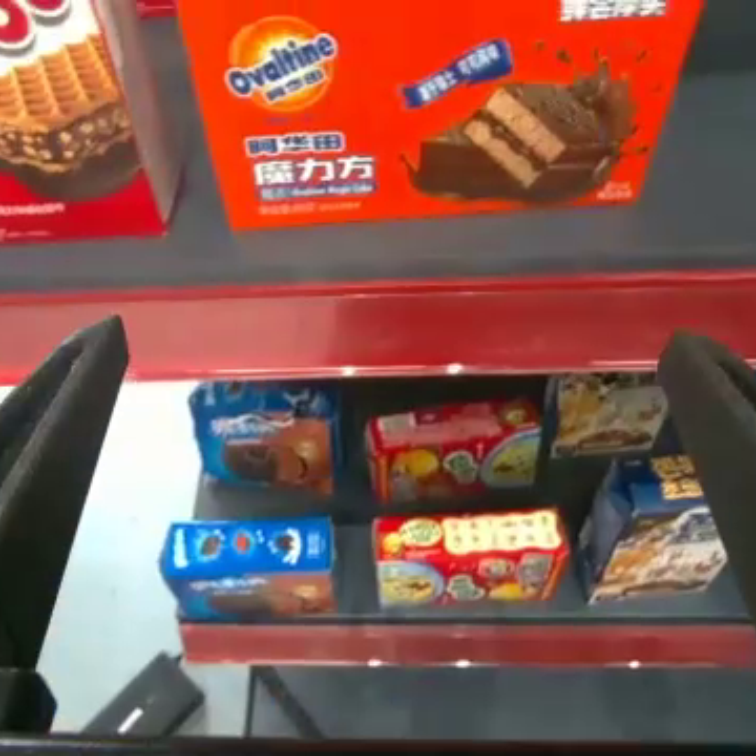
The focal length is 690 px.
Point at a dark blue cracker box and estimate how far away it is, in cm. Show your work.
Location: (246, 570)
Endpoints: (162, 571), (332, 567)
Span in the image = √((332 - 162)² + (571 - 567)²) = 170 px
Physical span ≈ 13.1 cm
Distance = focal length × physical span / span in the image = 690 × 13.1 / 170 = 53.2 cm
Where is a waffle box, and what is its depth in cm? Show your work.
Location: (410, 108)
Endpoints: (204, 114), (664, 114)
Span in the image = 664 - 204 = 460 px
Physical span ≈ 16.5 cm
Distance = focal length × physical span / span in the image = 690 × 16.5 / 460 = 24.8 cm
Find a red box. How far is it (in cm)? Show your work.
Location: (452, 557)
Endpoints: (377, 563), (568, 553)
Span in the image = √((568 - 377)² + (563 - 553)²) = 191 px
Physical span ≈ 14.3 cm
Distance = focal length × physical span / span in the image = 690 × 14.3 / 191 = 51.7 cm
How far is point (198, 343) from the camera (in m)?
0.28
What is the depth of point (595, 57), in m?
0.23
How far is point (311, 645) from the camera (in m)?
0.57
